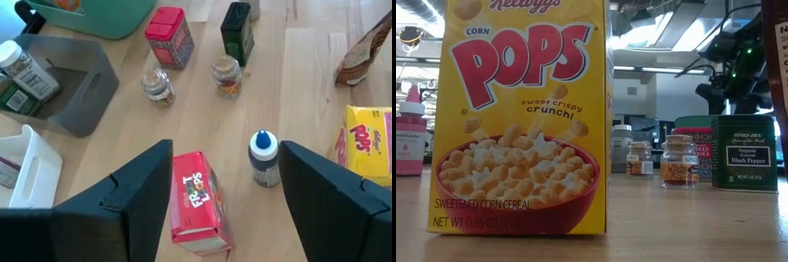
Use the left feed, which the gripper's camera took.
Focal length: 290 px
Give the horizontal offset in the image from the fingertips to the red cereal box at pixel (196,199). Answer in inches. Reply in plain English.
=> 0.5 inches left, roughly.
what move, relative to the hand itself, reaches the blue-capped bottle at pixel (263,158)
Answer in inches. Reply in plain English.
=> Estimate: 2.1 inches right, 3.8 inches down and 6.2 inches forward.
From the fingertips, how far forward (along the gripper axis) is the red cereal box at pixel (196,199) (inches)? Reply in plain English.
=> Roughly 4.2 inches.
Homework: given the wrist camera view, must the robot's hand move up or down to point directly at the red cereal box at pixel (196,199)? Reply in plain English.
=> That's a move down.
